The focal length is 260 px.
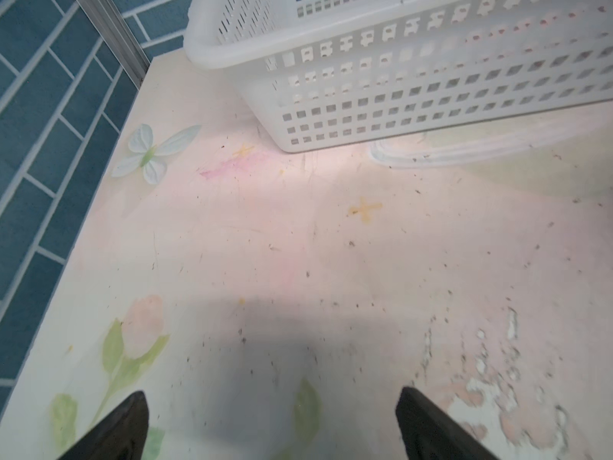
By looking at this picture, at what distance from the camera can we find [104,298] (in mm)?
204

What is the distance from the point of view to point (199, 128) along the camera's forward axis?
0.299 meters

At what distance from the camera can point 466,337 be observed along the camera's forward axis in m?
0.156

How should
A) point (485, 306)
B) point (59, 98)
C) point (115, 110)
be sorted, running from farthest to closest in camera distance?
point (115, 110), point (59, 98), point (485, 306)

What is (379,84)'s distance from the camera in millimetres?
181

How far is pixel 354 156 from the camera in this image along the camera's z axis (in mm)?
232

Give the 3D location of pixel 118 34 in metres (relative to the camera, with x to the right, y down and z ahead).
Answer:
(-0.297, -0.287, 0.391)

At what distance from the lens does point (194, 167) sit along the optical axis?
0.266 m

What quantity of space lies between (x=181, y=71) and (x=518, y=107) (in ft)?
1.278

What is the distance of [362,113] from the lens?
7.99 inches

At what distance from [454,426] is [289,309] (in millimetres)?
115

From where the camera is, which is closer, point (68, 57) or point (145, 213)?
point (145, 213)

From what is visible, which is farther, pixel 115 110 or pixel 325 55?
pixel 115 110

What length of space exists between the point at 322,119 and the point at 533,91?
13.6cm

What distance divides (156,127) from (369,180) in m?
0.274

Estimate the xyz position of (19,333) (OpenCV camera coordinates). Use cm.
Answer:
(-30.5, 10.1, 22.6)

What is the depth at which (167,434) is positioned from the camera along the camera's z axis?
0.476 feet

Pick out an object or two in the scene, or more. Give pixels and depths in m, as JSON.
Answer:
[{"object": "white perforated basket", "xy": [431, 100], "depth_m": 0.200}]
